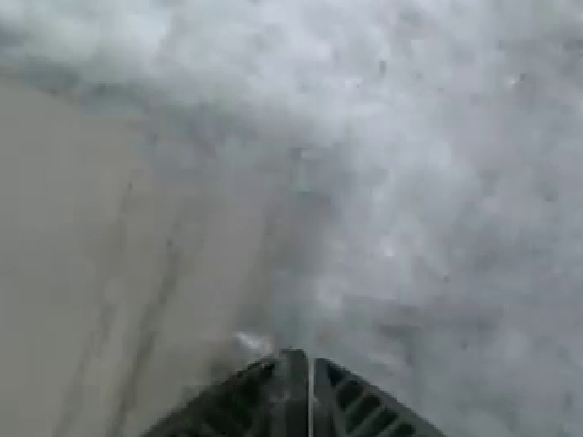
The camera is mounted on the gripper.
**The surface at (147,228) — depth? (Unit: cm)**
13.9 cm or so.

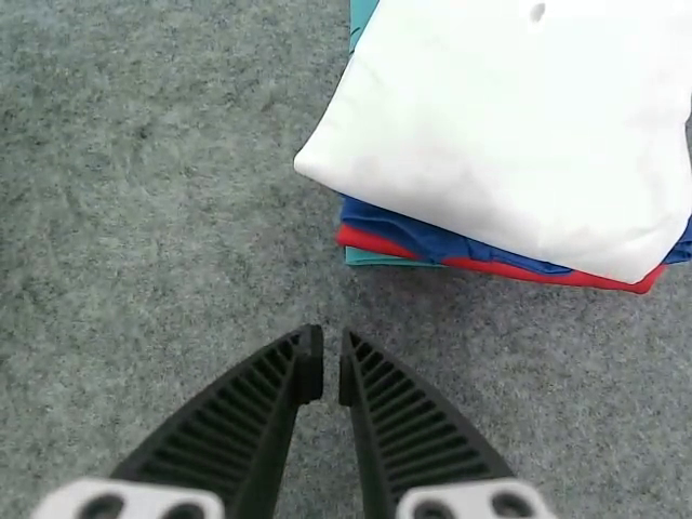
**The white shirt located at (519,119) — depth? (Unit: cm)**
18.9 cm or so.

